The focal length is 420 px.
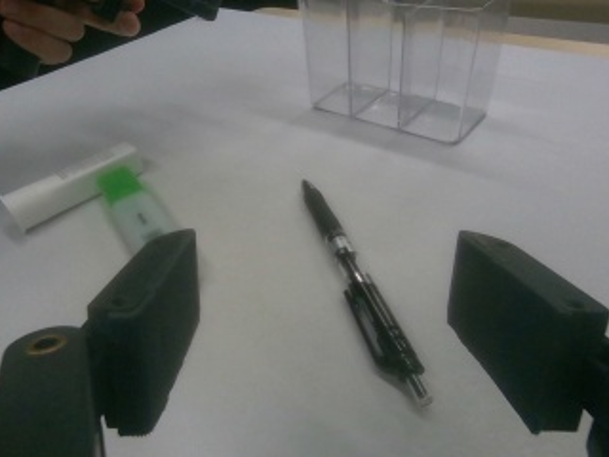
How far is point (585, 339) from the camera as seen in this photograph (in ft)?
0.224

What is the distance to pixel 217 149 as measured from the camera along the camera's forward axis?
1.023 feet

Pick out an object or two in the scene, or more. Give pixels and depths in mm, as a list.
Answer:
- black pen (362,292): 187 mm

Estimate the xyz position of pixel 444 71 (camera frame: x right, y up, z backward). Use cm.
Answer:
(8.7, 9.8, -26.1)

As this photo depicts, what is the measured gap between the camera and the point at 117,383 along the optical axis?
66 millimetres

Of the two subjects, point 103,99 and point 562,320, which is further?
point 103,99

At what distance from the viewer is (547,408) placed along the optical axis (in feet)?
0.239

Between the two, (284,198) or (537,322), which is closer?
(537,322)

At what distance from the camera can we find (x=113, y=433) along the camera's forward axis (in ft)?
0.510

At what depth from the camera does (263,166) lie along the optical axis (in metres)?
0.288

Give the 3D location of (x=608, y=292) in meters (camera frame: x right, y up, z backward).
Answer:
(0.134, -0.028, -0.188)

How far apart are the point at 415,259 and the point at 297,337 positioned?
2.89 inches

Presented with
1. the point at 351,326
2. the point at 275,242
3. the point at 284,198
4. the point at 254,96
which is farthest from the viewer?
the point at 254,96

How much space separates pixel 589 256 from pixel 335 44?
20.7 centimetres

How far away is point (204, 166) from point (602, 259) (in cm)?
24.1

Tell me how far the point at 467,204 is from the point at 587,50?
1.068ft

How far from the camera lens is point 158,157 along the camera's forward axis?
31.1cm

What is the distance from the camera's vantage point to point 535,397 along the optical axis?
0.243 ft
